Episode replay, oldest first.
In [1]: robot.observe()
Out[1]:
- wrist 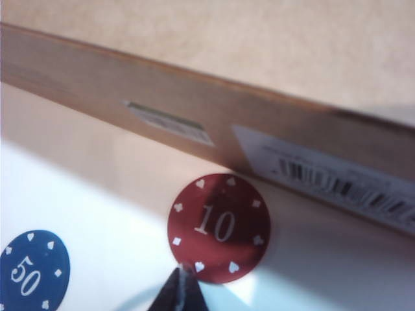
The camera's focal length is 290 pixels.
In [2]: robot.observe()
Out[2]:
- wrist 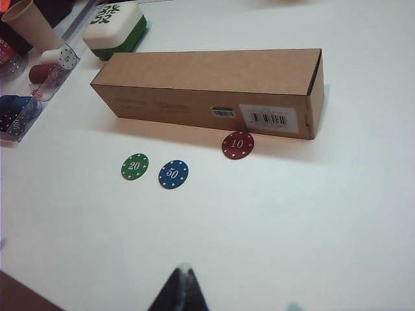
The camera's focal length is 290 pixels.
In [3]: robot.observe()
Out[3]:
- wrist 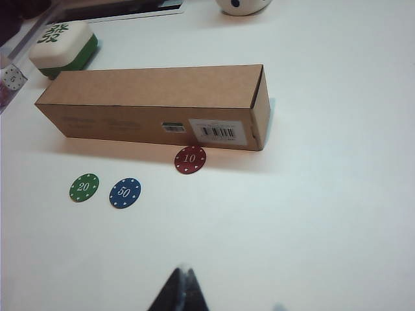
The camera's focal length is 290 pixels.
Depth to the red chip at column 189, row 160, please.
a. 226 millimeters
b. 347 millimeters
b.

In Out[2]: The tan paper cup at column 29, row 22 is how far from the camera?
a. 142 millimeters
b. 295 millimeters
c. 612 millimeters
c.

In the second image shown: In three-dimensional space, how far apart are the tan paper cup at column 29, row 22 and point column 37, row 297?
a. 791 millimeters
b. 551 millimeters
b.

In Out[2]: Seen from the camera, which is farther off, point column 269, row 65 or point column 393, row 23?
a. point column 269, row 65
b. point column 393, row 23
b.

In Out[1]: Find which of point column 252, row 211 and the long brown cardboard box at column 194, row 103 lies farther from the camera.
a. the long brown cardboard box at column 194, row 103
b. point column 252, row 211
b.

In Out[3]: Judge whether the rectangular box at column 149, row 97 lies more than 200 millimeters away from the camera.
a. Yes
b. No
a.

